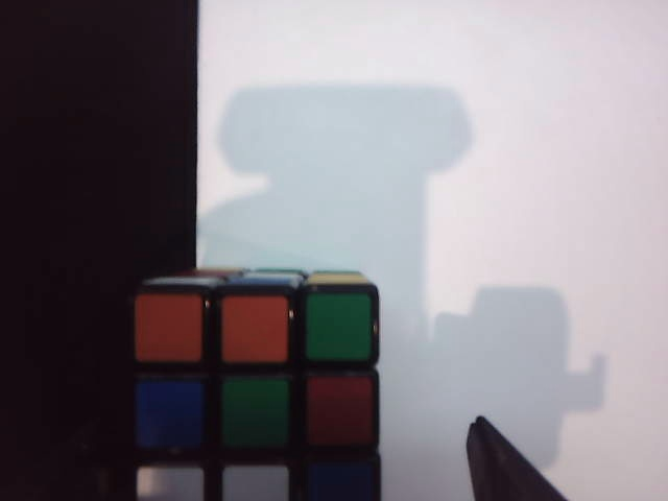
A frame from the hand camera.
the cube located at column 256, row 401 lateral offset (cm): 1.0 left
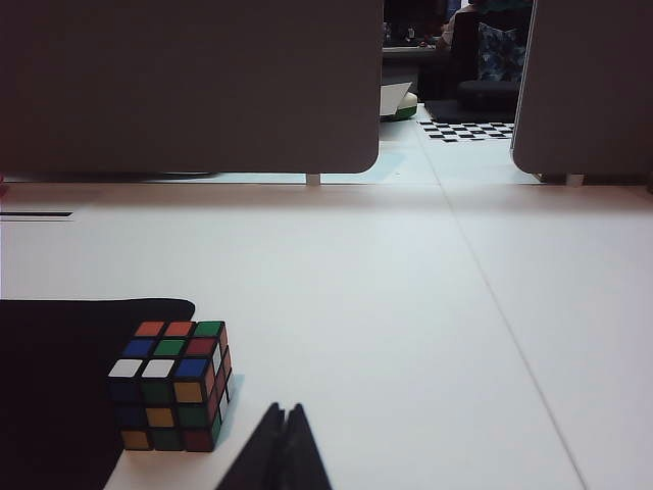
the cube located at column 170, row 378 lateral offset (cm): 8.5 left
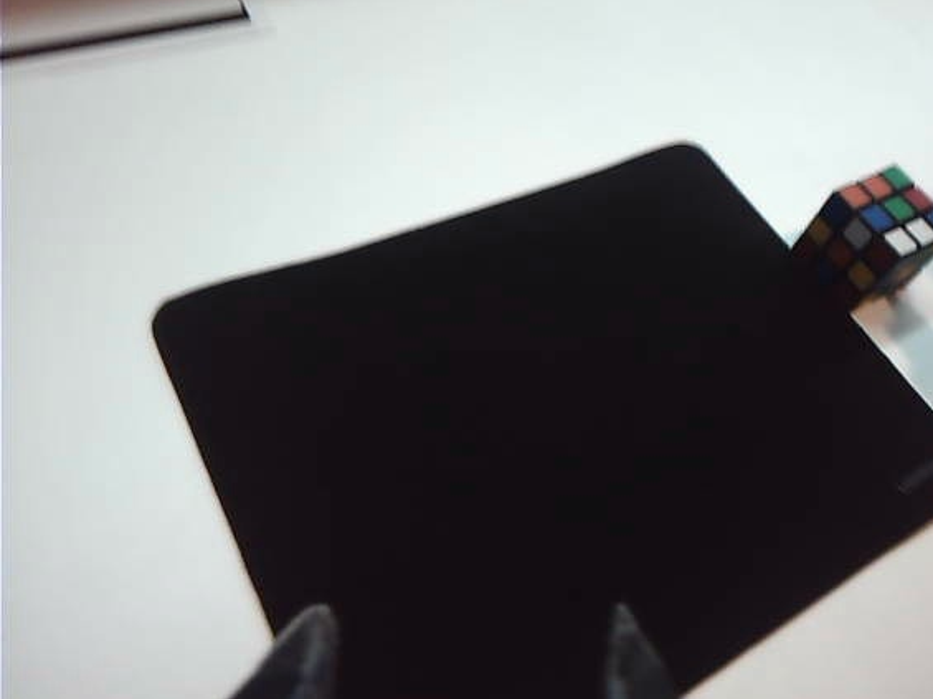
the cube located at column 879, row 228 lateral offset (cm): 19.9 right
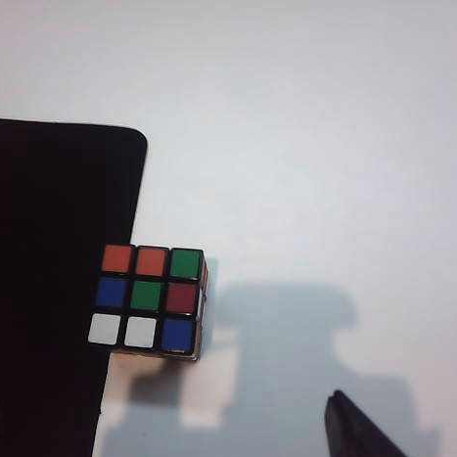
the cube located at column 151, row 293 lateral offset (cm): 2.2 left
